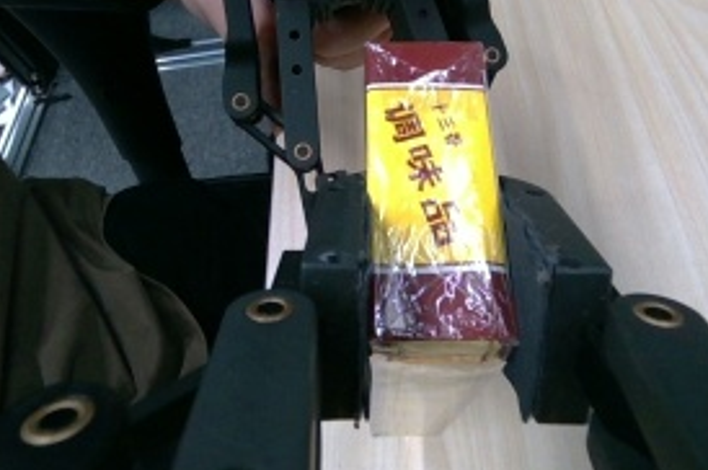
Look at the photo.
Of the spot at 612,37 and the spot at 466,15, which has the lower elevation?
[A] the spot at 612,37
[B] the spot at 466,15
[A] the spot at 612,37
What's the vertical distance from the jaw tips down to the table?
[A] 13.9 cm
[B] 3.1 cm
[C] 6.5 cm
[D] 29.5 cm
[A] 13.9 cm
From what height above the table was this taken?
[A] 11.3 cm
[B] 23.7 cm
[B] 23.7 cm
